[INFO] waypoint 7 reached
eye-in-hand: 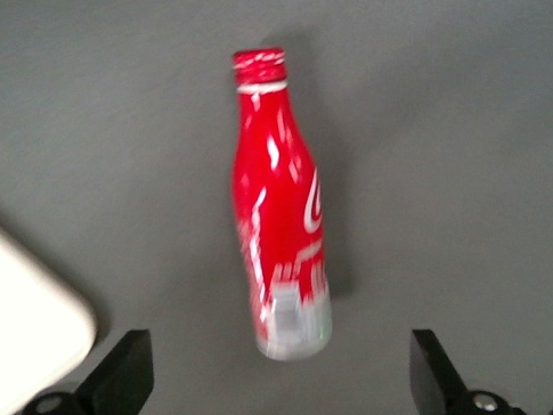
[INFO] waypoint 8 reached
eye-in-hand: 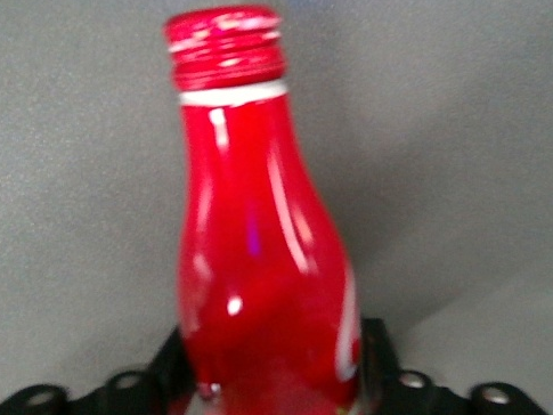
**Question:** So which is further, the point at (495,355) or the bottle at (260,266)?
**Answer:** The point at (495,355).

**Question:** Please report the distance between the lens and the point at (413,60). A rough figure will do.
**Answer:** 0.13 m.

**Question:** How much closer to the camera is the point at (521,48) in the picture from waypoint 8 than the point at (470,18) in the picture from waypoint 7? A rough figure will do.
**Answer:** 0.11 m.

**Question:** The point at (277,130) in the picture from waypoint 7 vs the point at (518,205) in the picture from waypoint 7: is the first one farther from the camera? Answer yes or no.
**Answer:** No.

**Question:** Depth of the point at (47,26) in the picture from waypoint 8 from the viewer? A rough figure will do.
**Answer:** 0.13 m.

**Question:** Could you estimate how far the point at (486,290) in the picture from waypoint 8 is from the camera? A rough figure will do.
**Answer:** 0.16 m.

